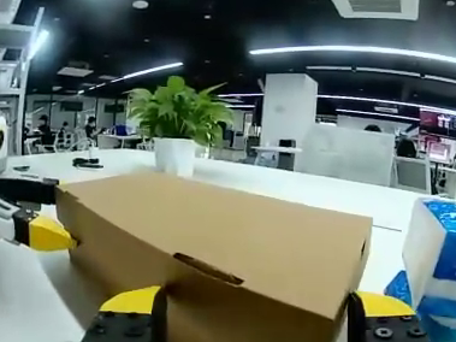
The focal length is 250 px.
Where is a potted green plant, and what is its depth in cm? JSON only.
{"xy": [182, 116], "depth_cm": 76.5}
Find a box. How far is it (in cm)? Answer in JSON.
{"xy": [259, 271], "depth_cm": 10.7}
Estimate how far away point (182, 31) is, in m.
3.51
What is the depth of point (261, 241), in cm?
14.1
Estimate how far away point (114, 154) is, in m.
1.33
